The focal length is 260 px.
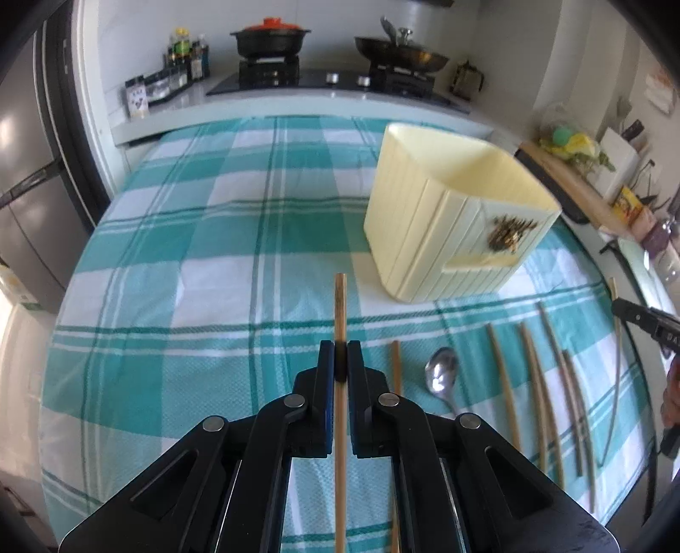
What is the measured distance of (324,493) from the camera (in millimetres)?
139

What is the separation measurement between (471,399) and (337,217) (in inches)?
9.55

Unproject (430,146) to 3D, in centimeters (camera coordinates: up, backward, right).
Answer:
(14.0, -23.5, 9.6)

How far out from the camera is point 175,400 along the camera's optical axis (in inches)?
6.41

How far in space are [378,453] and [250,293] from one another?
0.634 ft

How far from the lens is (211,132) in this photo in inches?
17.33

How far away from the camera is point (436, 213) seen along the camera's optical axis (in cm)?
16.4

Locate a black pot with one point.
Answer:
(269, 38)

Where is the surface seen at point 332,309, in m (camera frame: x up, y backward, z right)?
(-0.025, -0.232, -0.005)

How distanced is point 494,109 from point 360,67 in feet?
1.902

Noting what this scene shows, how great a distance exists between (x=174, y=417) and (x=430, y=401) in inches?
8.05

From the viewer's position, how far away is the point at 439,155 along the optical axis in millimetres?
245

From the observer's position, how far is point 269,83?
1.763 feet

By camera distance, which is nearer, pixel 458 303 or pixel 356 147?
pixel 458 303

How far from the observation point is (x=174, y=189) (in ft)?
1.043

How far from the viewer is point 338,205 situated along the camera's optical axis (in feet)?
1.054

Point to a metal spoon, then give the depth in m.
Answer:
[442,374], 0.185 m

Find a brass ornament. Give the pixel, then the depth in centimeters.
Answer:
(508, 234), 17.7 centimeters

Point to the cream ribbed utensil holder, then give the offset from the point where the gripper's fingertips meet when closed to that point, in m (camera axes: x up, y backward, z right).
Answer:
[429, 221], offset (0.076, -0.040, 0.064)

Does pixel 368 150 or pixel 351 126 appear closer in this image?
pixel 368 150

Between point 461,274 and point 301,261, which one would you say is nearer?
point 461,274

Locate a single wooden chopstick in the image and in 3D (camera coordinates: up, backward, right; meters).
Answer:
(341,306), at (-0.013, -0.136, 0.002)

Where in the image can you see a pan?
[402,51]
